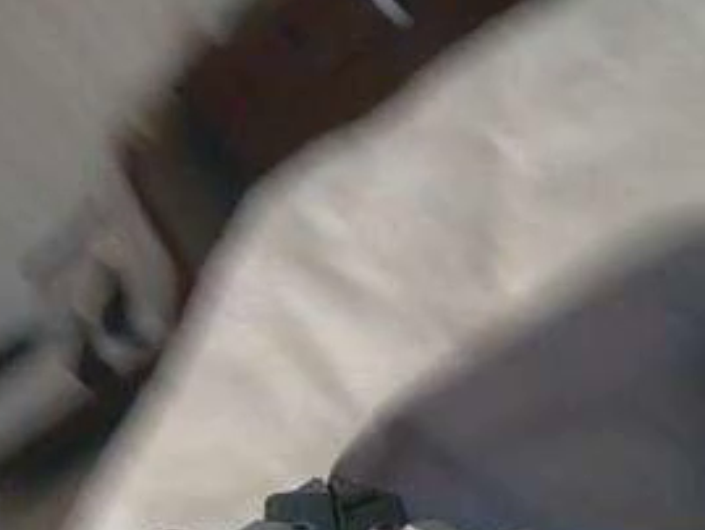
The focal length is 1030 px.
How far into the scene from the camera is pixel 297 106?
3.10 meters

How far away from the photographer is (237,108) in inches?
123.38

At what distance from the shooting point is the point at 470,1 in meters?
2.89

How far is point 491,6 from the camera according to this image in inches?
113.63

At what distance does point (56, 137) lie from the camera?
12.427ft

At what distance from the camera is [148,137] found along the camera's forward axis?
3.01 m

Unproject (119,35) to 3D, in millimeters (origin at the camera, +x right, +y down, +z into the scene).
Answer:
(-825, -811, 3587)

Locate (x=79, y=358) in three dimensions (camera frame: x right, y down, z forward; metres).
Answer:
(-0.889, 0.304, 3.297)

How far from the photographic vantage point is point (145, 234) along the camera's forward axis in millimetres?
3083

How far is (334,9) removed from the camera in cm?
296.1

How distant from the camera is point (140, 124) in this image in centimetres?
296.7
